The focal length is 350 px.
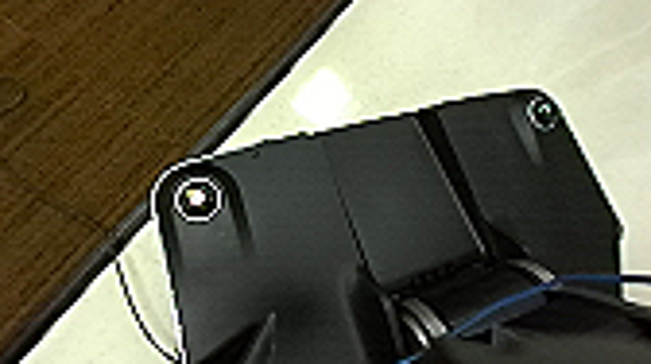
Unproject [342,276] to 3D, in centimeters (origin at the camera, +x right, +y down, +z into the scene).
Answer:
(2.1, 11.3, 41.7)

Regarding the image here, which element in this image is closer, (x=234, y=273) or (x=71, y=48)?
(x=234, y=273)

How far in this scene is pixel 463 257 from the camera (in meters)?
0.487

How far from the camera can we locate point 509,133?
1.777ft

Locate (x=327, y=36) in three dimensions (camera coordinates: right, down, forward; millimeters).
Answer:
(5, -357, 860)

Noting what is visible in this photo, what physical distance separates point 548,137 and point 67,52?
2.979 ft

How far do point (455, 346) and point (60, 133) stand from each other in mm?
810

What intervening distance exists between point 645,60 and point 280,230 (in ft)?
4.353

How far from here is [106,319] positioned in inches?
24.56

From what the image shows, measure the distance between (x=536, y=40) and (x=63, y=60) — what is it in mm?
1201

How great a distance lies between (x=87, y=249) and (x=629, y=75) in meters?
1.506

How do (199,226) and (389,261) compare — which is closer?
(199,226)

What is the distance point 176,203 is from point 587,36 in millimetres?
1281

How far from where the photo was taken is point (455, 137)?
51.9cm

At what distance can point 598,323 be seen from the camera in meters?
0.316

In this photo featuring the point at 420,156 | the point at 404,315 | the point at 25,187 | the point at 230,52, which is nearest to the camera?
the point at 404,315

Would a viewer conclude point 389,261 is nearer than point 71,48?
Yes

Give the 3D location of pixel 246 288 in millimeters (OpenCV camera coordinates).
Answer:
(-88, 119, 392)

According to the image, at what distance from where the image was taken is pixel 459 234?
0.500 metres

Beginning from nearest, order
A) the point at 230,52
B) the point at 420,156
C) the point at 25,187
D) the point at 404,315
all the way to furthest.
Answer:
the point at 404,315
the point at 420,156
the point at 25,187
the point at 230,52

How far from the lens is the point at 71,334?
609 mm

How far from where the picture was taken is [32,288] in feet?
2.028

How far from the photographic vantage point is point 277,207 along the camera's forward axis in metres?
0.428
